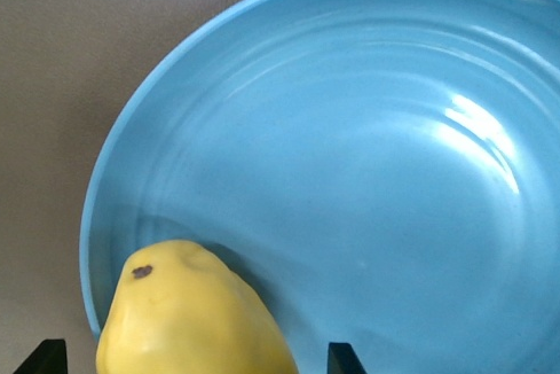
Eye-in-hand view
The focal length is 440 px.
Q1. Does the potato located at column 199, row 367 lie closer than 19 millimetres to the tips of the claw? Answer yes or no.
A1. no

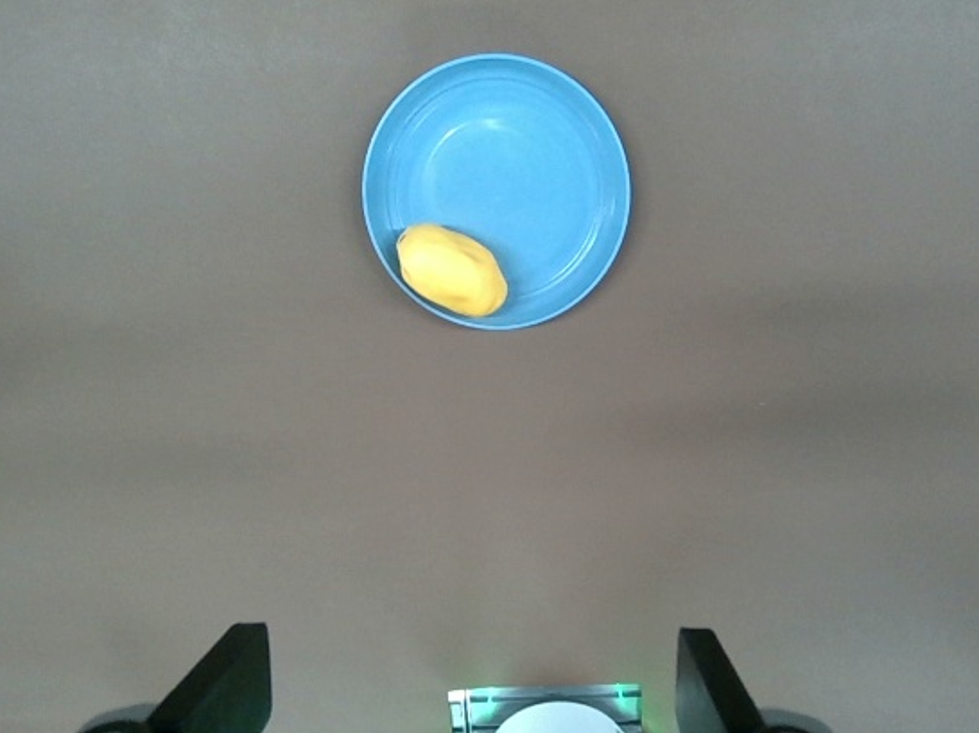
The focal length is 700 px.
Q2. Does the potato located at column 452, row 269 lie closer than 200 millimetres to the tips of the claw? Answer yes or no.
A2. no

